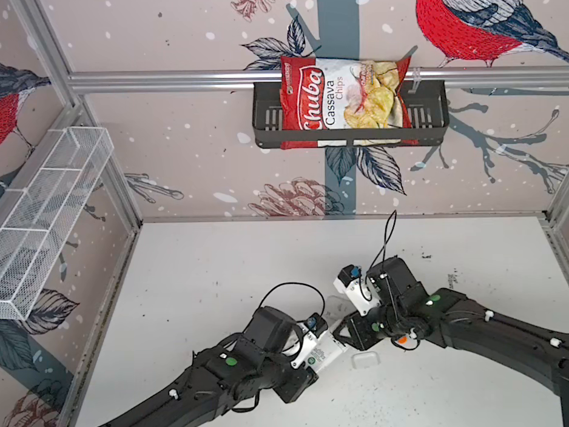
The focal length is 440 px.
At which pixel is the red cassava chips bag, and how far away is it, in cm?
(318, 94), 88.5 cm
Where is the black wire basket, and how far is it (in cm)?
(429, 111), 96.0 cm
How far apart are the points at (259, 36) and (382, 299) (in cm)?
60.7
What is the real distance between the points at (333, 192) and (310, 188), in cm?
6.8
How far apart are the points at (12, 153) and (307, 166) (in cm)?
64.1
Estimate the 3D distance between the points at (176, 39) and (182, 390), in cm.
73.2
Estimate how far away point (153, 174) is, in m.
1.174
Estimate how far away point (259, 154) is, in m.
1.134
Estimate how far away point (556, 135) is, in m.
1.083
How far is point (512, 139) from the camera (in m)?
1.101
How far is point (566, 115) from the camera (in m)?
1.039
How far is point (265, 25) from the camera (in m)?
0.896
